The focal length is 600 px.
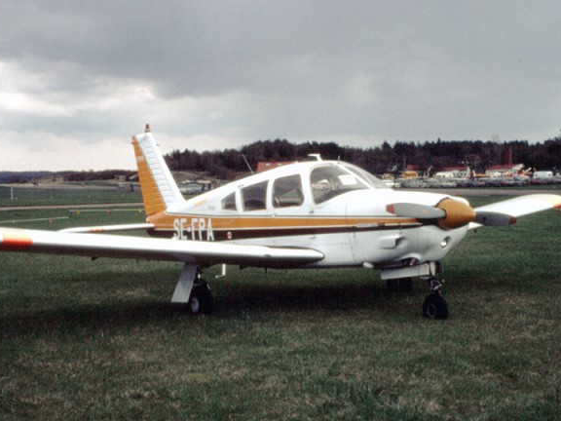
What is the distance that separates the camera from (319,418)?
4503 millimetres

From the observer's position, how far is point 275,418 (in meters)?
4.55

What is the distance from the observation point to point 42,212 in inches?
1340

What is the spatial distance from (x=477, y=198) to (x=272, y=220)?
3699 centimetres

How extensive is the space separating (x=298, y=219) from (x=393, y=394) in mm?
3899

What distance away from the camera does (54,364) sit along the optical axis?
6078 mm

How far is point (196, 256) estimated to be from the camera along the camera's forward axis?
8.01 meters

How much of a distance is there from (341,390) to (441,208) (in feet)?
10.5

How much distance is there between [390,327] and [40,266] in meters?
9.19

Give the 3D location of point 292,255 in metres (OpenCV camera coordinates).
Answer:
(0.16, 0.61, 8.09)

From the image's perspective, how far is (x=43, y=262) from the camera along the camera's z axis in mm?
14112

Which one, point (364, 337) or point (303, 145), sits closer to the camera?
point (364, 337)

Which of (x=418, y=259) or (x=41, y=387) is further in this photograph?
(x=418, y=259)

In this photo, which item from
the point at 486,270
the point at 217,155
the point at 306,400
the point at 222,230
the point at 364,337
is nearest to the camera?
the point at 306,400

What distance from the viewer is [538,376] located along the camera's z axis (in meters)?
5.32

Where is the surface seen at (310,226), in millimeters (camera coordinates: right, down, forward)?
(415, 225, 8413)

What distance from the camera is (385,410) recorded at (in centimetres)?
458

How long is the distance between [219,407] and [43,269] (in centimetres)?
955

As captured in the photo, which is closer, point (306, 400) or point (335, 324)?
point (306, 400)

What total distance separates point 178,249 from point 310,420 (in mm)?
3684

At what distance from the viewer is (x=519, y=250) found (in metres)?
14.4

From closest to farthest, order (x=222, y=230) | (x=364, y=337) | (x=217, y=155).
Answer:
(x=364, y=337) → (x=222, y=230) → (x=217, y=155)

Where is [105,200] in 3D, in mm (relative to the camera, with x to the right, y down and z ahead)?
(-15143, -886, 52174)
